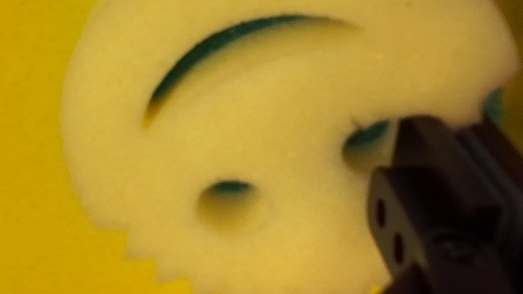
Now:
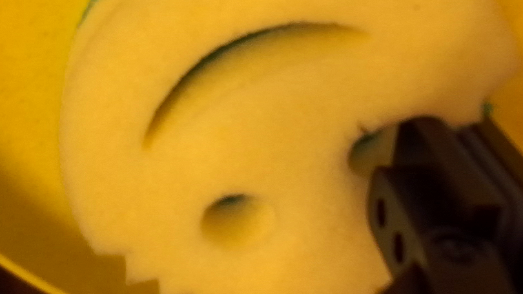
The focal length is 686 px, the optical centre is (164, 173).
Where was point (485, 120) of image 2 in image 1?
on the gripper
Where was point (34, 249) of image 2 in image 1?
out of view
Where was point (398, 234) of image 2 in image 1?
on the gripper
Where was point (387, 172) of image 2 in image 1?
on the gripper
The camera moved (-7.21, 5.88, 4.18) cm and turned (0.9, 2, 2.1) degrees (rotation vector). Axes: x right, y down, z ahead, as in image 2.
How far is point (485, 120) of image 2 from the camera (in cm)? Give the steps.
Same point in image 1: it moves with the camera, so can't triangulate
Estimated depth ≈ 14.3 cm
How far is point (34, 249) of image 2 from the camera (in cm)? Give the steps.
Same point in image 1: out of view, so can't triangulate
Estimated depth ≈ 18.6 cm
